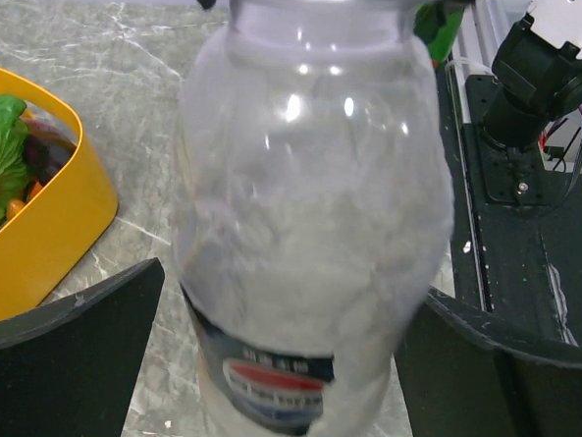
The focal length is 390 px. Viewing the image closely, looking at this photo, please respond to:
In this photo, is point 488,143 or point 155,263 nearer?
point 155,263

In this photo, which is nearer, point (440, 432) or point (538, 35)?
point (440, 432)

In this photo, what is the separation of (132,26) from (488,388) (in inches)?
26.75

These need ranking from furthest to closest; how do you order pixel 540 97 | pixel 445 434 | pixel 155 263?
1. pixel 540 97
2. pixel 155 263
3. pixel 445 434

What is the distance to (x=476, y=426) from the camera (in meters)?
0.079

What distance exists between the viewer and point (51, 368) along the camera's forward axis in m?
0.080

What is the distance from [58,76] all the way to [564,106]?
0.620 m

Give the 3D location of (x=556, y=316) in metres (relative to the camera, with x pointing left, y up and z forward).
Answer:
(-0.253, -0.094, 0.364)

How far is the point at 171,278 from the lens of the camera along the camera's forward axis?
38.8cm

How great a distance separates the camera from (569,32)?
1.060 feet

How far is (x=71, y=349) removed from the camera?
0.087 metres

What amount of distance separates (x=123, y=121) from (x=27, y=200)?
0.181m

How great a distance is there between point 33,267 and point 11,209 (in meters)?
0.055

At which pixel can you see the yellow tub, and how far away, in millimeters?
(52, 236), 334 millimeters

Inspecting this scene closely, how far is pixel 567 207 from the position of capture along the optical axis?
0.421 metres

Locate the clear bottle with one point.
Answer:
(316,236)

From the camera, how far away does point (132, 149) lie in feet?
1.548

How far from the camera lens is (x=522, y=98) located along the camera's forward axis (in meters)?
0.378

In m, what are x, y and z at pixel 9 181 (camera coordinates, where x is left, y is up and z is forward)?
(0.246, 0.033, 0.330)
